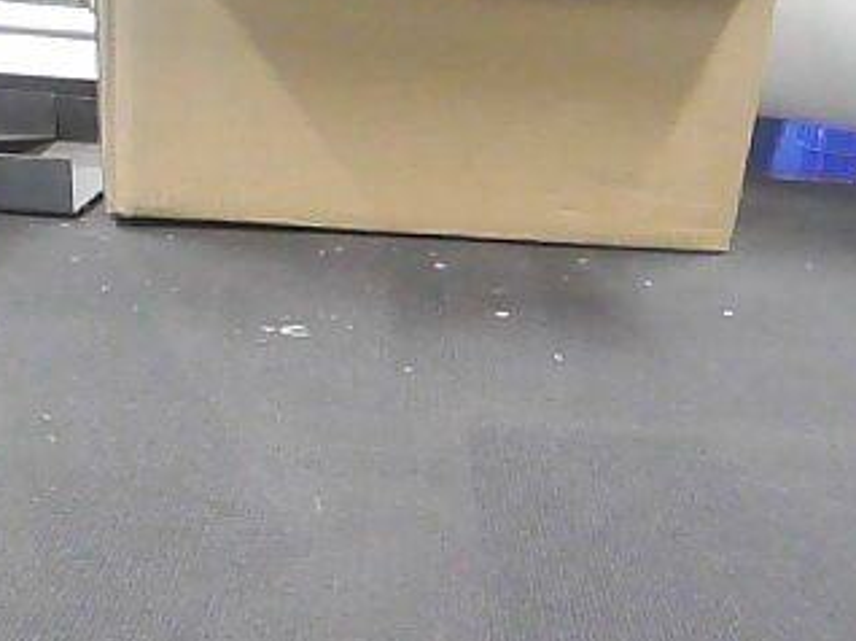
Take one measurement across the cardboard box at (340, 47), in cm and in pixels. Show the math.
True size ≈ 44.6 cm
Endpoints: (102, 34), (761, 70)
Size in pixels = sqrt((761 - 102)^2 + (70 - 34)^2) = 660 px
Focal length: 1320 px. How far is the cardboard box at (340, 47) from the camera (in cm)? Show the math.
Distance from the camera = focal length * true size / size in pixels = 1320 * 44.6 / 660 = 89.2 cm
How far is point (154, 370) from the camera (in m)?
0.640
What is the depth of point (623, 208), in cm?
95.0
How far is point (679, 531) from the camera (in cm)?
50.9
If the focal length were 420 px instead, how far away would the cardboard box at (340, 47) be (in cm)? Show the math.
Distance from the camera = focal length * true size / size in pixels = 420 * 44.6 / 660 = 28.4 cm
